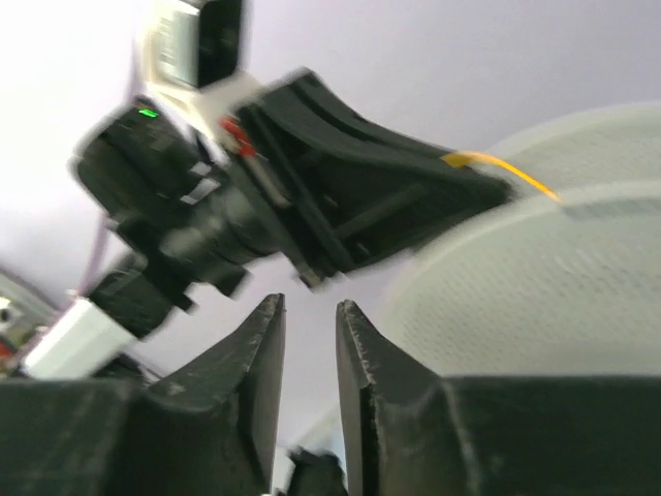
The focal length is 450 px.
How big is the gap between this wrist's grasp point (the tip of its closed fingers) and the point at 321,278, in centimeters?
7.3

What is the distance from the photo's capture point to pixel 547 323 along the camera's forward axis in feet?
0.48

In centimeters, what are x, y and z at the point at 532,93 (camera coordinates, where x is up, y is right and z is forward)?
(21.7, 28.3, 63.4)

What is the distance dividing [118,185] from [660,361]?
10.40 inches

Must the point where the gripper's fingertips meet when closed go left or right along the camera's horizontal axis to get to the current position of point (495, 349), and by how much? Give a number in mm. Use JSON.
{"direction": "right", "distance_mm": 66}

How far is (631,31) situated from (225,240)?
64.2 centimetres

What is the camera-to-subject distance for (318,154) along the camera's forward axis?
0.687ft

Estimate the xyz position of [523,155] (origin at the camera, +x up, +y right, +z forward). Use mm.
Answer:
(38, 79, 187)

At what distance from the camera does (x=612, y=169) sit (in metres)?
0.17

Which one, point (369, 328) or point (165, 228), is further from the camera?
point (165, 228)

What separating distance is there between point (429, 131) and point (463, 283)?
547 mm

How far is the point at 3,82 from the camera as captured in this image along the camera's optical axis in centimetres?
57.8

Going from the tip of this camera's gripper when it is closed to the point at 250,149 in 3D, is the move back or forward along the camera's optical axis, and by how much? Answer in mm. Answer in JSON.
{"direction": "forward", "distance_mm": 57}

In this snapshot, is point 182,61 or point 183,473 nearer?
point 183,473

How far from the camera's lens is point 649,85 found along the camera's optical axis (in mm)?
627

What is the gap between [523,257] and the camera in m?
0.14

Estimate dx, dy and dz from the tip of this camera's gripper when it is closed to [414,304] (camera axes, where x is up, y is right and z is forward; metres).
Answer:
(-0.001, 0.038, 0.017)

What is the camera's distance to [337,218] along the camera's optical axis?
0.724 feet

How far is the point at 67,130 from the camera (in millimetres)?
599

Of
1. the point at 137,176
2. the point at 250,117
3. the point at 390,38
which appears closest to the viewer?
the point at 250,117

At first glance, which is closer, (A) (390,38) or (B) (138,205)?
(B) (138,205)

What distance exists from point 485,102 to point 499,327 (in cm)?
56.5

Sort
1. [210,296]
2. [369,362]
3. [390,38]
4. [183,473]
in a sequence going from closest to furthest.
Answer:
[183,473], [369,362], [390,38], [210,296]

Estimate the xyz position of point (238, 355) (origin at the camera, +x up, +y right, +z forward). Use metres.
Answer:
(-0.023, -0.020, 0.093)

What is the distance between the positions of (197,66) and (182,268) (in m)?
0.13

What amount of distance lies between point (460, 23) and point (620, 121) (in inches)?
20.16

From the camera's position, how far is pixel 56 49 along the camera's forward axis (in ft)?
1.84
